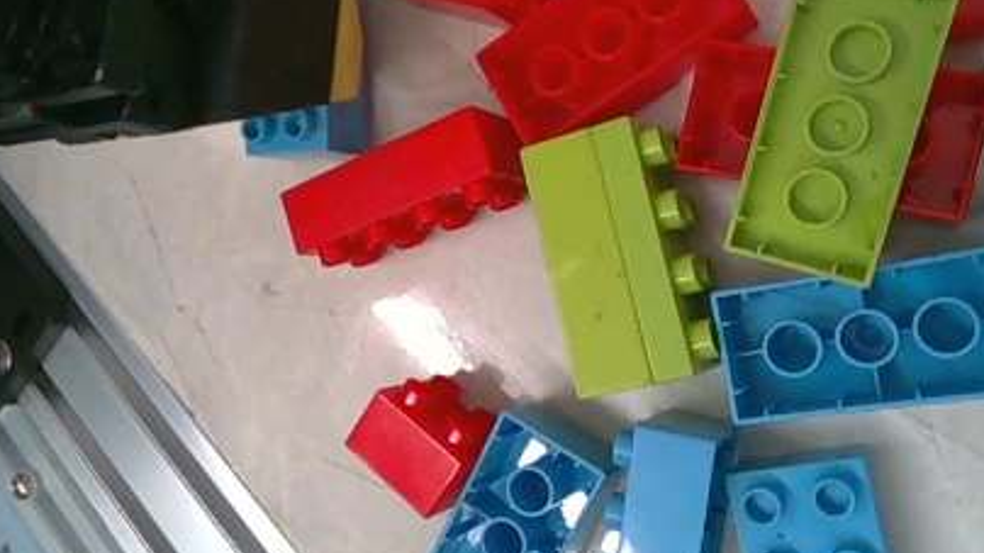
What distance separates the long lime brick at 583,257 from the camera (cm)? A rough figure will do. about 23 cm
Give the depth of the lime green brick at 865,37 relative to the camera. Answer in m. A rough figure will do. about 0.20 m
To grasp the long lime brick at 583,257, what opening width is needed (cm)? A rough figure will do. about 2 cm
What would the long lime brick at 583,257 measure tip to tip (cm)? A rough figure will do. about 6 cm
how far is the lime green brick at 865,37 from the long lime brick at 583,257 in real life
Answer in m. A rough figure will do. about 0.08 m
